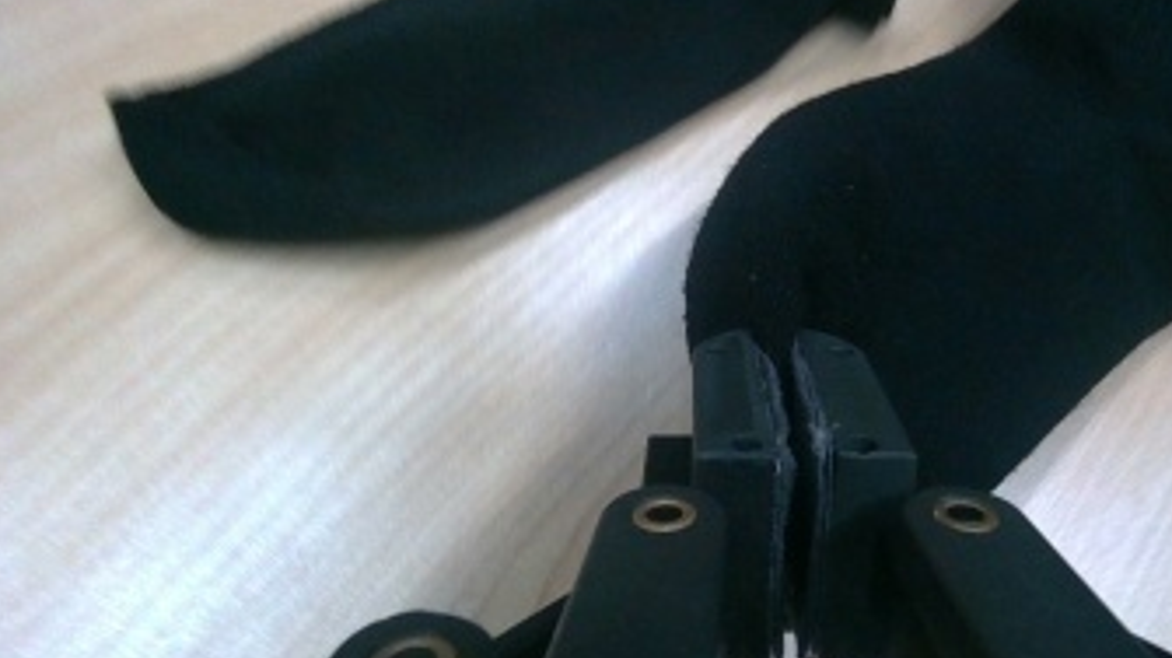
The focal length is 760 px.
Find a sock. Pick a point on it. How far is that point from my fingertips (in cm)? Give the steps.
Where the fingertips would meet: pixel (764, 422), depth ≈ 11.4 cm
Sock: pixel (1002, 204), depth ≈ 17.2 cm
Ahead = object depth - fingertip depth = 17.2 - 11.4 = 5.8 cm
Right of the fingertips ≈ 5.9 cm
Down from the fingertips ≈ -4.5 cm
Straight-line distance = sqrt(ahead^2 + right^2 + down^2) = sqrt(5.8^2 + 5.9^2 + (-4.5)^2) = 9.4 cm
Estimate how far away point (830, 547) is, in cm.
8.1
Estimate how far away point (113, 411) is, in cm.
13.8
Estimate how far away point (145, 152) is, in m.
0.15
